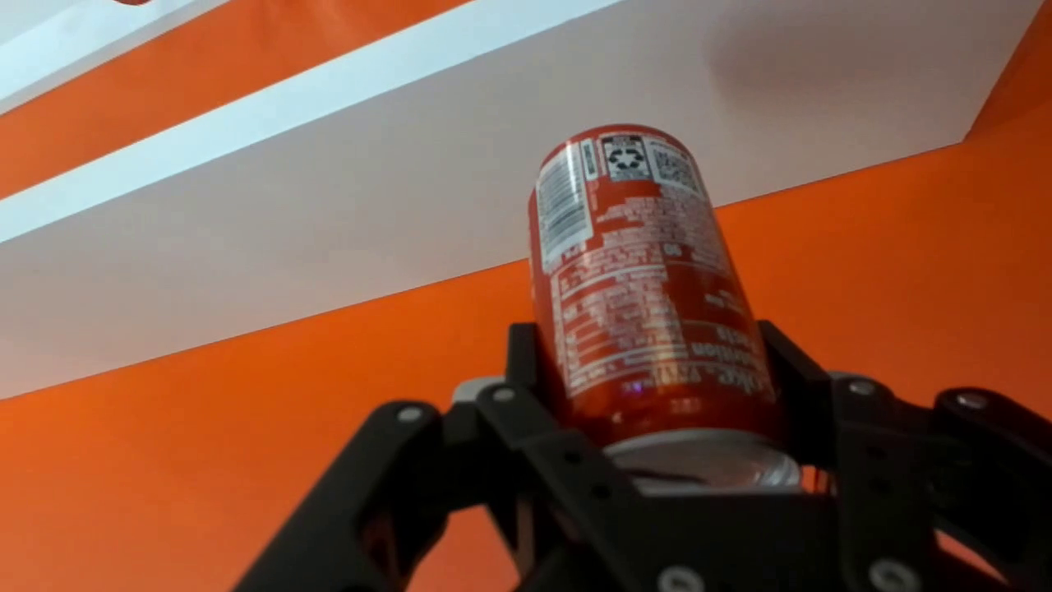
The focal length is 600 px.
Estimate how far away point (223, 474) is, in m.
0.465
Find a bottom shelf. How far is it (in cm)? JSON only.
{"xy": [328, 221], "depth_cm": 32.9}
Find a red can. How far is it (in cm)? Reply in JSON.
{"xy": [632, 272], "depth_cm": 14.0}
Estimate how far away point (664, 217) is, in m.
0.153
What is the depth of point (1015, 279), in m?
0.318
